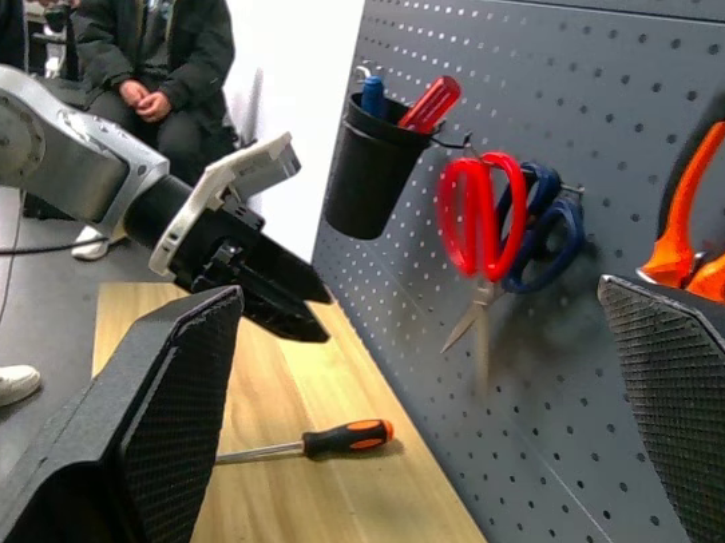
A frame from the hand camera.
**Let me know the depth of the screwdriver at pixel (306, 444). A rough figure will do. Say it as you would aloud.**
forty-seven centimetres

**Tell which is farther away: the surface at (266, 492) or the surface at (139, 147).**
the surface at (266, 492)

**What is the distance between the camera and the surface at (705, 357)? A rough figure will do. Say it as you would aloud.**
seven centimetres

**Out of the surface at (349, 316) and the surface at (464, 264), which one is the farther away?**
the surface at (349, 316)

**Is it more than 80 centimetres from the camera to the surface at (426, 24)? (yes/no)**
no

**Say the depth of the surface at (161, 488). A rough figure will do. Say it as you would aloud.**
seven centimetres

